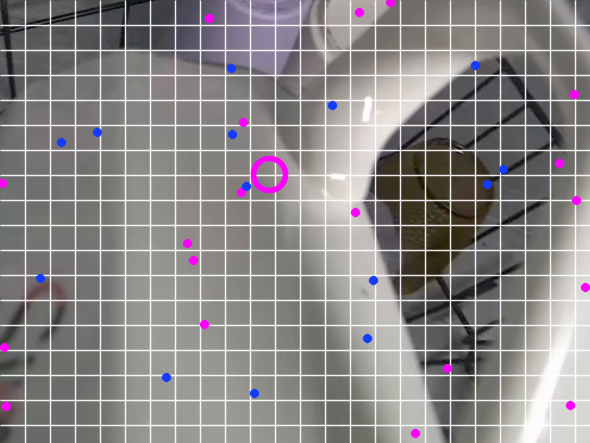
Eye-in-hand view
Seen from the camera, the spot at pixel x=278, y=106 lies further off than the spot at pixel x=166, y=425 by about 1.4 in.
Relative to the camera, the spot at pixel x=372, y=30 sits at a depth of 3.6 in.
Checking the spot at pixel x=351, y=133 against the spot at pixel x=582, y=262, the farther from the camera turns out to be the spot at pixel x=351, y=133.
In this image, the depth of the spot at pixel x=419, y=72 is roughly 3.5 in.
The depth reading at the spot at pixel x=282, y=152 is 3.5 in.
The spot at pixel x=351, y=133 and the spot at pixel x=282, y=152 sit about 0.4 in from each other.
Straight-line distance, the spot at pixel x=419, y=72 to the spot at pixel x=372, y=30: 0.4 in.
